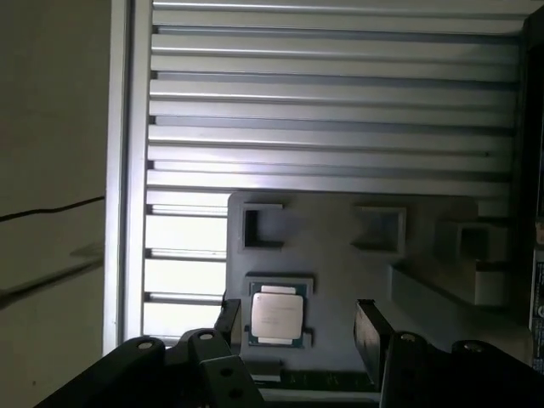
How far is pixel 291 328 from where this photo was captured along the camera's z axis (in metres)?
0.28

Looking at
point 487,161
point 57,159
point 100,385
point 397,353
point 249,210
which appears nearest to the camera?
point 100,385

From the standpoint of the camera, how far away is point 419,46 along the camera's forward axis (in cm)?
29.0

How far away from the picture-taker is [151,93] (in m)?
0.30

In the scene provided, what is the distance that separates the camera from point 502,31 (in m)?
0.29

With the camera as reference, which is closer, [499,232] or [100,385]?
[100,385]

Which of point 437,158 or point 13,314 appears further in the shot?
point 13,314

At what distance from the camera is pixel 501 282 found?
0.29 metres

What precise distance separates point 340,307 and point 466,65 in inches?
9.34

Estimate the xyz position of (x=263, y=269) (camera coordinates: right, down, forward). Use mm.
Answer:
(-8, 54, 292)

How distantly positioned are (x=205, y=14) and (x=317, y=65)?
0.11 m

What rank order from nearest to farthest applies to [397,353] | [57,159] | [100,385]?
[100,385] < [397,353] < [57,159]

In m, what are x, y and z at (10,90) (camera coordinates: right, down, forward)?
(-0.894, -0.401, 1.133)

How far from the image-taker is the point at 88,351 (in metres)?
1.16

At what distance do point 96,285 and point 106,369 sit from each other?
3.996ft

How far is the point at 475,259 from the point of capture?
0.26 m

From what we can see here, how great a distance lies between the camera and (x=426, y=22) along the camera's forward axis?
0.29 meters

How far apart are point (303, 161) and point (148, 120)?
0.14m

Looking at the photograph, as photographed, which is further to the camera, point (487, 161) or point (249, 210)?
point (487, 161)

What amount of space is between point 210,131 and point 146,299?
0.16m

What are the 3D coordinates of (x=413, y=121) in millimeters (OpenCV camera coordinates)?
(123, -76, 292)

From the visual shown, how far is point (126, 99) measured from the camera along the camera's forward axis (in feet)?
0.98

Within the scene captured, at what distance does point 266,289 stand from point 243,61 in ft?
0.65
